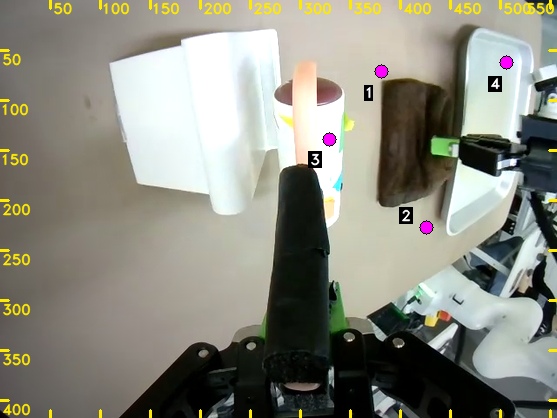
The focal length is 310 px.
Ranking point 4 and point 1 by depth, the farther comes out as point 4.
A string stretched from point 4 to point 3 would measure 21.3 inches.
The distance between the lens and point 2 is 20.5 inches.
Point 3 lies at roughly 6.8 inches from the camera.
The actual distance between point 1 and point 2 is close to 12.1 inches.
